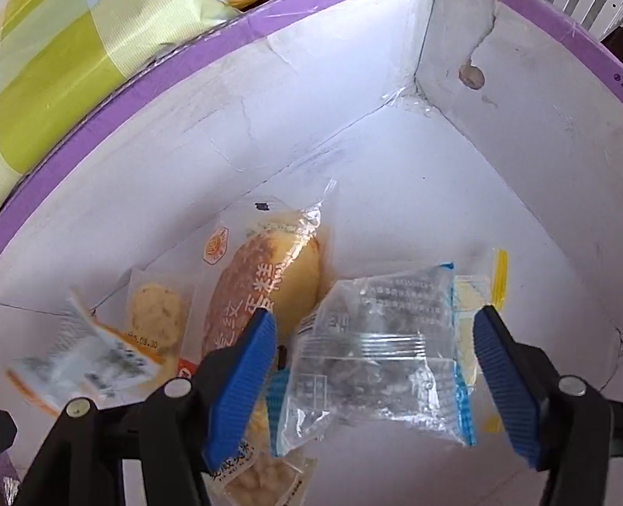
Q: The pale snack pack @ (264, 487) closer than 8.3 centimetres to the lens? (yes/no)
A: No.
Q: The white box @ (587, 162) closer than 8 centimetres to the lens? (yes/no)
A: No.
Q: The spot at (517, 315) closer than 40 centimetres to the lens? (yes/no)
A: Yes.
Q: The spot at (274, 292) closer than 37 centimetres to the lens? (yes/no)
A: Yes.
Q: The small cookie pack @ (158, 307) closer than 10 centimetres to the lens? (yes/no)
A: No.
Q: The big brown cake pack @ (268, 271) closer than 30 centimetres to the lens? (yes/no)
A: Yes.
